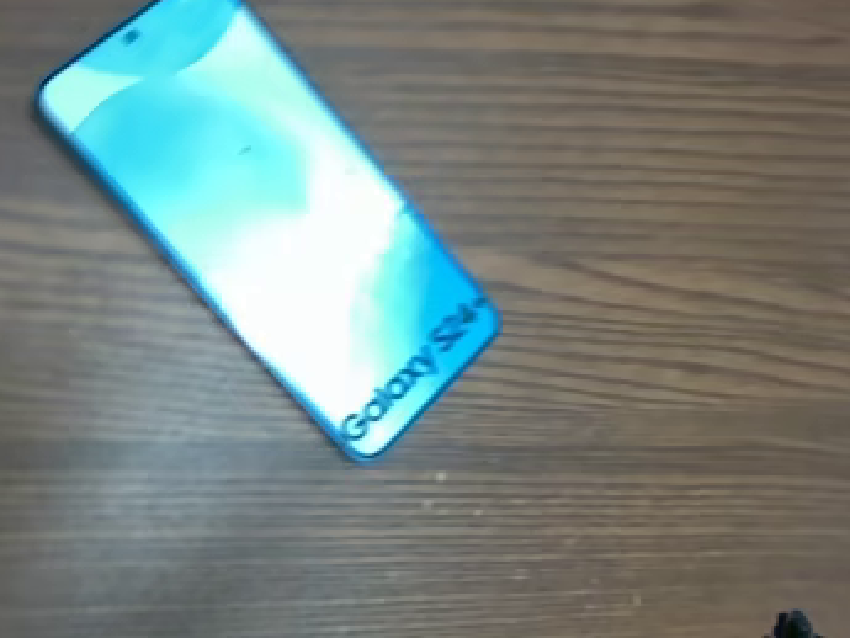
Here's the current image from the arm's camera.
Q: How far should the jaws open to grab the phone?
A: I'd estimate 2.9 inches.
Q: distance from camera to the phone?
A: About 10.0 inches from the camera.
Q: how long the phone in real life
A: That's around 6.1 inches.
